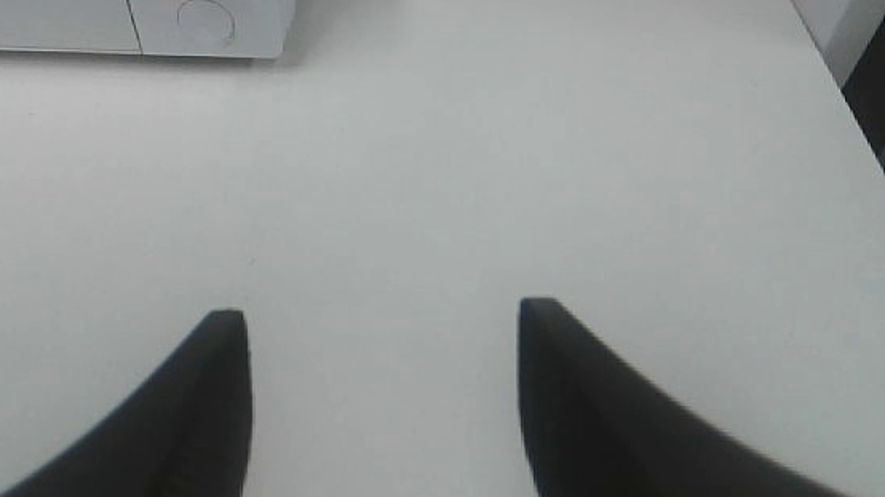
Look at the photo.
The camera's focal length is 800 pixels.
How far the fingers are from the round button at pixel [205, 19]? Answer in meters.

0.409

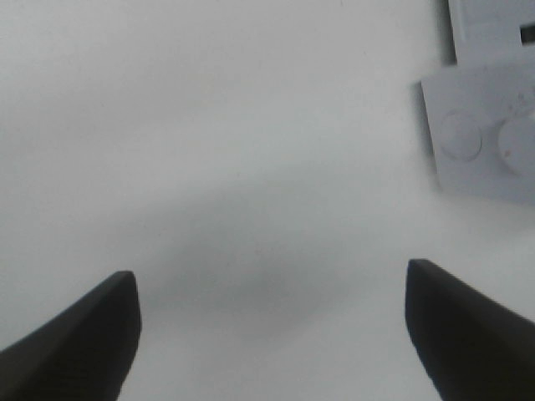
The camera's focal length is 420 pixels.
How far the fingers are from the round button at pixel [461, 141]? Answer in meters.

0.217

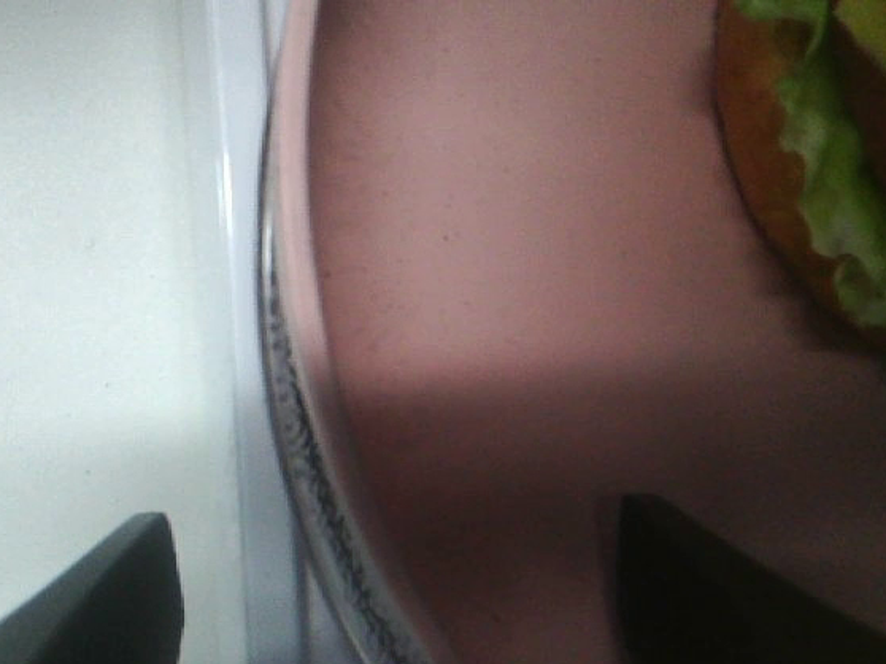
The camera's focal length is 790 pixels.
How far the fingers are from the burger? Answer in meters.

0.092

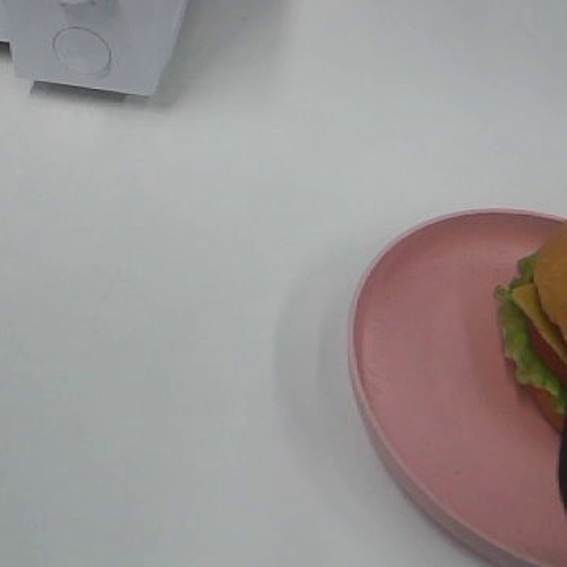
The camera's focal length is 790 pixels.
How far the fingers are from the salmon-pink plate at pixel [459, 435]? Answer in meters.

0.279

